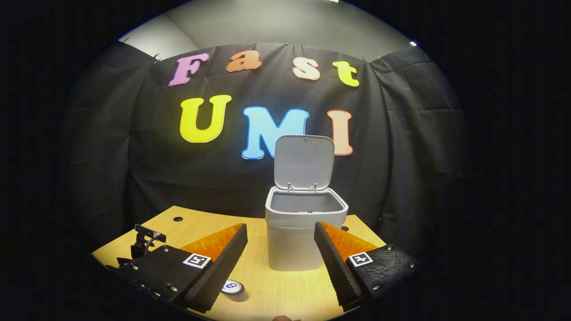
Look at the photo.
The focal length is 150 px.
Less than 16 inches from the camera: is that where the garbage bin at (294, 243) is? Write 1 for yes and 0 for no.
1
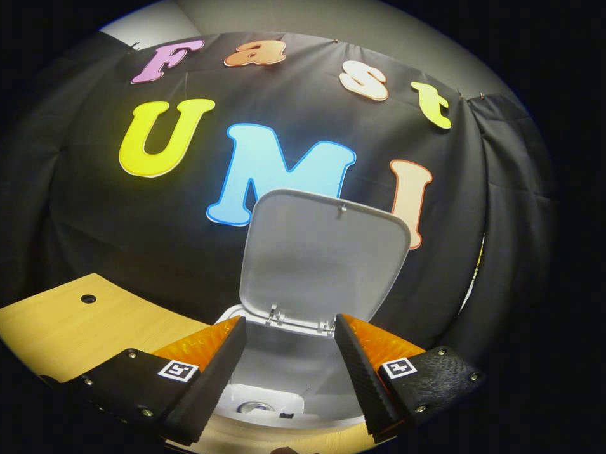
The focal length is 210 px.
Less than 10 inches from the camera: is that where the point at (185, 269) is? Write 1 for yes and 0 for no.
0
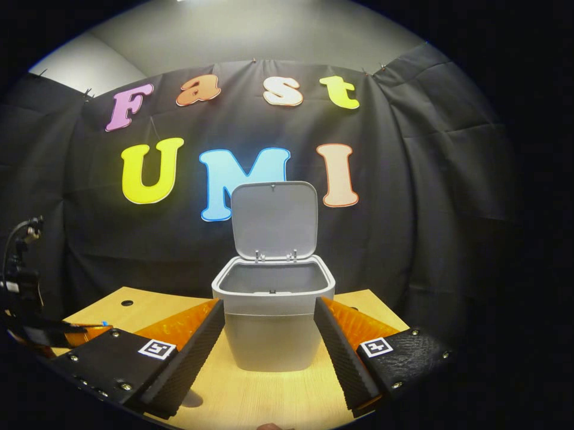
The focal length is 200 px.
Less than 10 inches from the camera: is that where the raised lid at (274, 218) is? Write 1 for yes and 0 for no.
0
